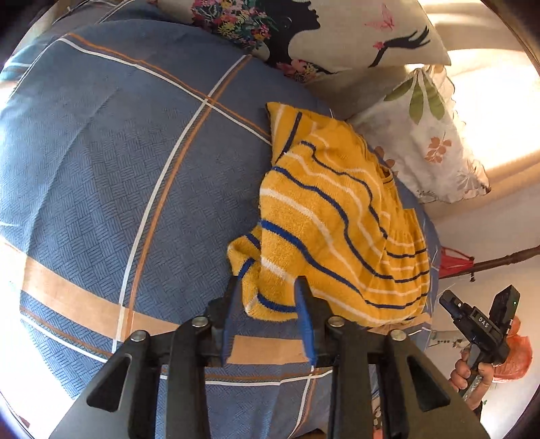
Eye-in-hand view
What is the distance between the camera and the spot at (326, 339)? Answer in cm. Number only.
7.0
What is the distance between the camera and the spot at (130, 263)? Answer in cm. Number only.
11.7
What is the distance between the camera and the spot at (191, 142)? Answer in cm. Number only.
15.8
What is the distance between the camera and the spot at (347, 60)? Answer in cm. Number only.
19.9
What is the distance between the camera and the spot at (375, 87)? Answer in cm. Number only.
28.6
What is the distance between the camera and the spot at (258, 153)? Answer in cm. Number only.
19.8
